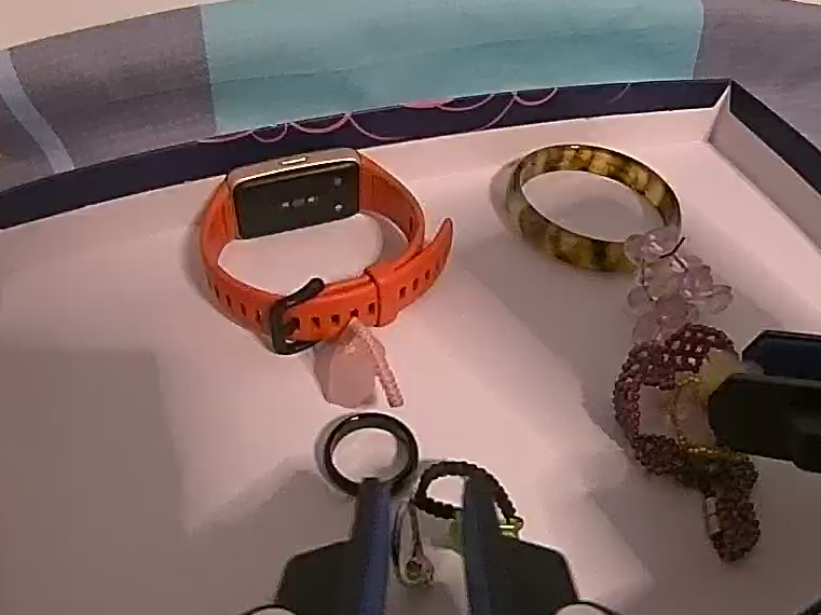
gripper opening for the small pink charm - 2 cm
the shallow white box lid depth (from camera) - 16 cm
less depth (the small pink charm vs the orange watch) - the small pink charm
